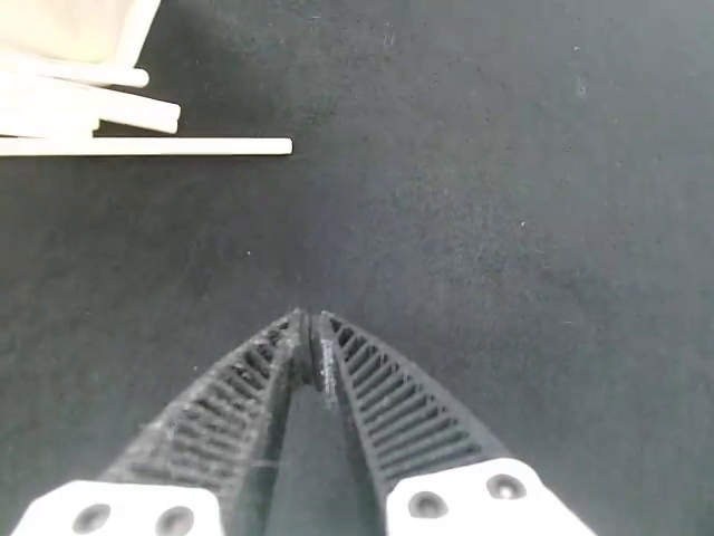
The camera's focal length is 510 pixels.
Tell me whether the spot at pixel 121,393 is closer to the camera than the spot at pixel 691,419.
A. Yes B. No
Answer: A.
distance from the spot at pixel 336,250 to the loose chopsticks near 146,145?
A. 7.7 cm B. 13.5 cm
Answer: A.
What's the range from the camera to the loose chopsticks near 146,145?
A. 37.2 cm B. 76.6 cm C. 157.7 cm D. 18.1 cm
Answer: D.
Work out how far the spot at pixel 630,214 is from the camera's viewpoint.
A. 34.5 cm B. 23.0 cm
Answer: B.
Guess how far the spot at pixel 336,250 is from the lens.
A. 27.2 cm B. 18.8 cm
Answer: B.
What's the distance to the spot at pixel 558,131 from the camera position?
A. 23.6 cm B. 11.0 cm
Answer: A.
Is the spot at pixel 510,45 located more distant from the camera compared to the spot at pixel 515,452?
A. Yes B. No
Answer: A.
